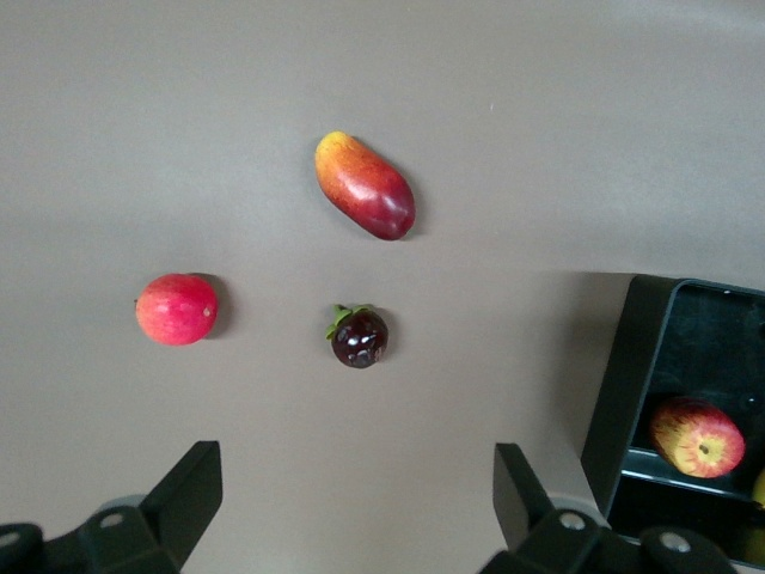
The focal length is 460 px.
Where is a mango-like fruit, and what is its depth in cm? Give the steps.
Pixel: (360, 182)
Opposite edges: (317, 149), (411, 224)
Size in the image = √((411 - 317)² + (224 - 149)²) = 120 px
Actual size ≈ 11.6 cm
Distance from the camera = focal length · actual size / size in the image = 460 · 11.6 / 120 = 44.5 cm
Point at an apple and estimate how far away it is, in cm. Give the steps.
Pixel: (695, 435)
Opposite edges: (674, 466), (717, 409)
Size in the image = √((717 - 674)² + (466 - 409)²) = 71 px
Actual size ≈ 6.8 cm
Distance from the camera = focal length · actual size / size in the image = 460 · 6.8 / 71 = 44.1 cm
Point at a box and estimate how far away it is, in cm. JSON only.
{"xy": [689, 340], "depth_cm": 47.8}
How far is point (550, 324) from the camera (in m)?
0.49
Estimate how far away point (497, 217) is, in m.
0.48
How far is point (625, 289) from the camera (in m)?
0.48
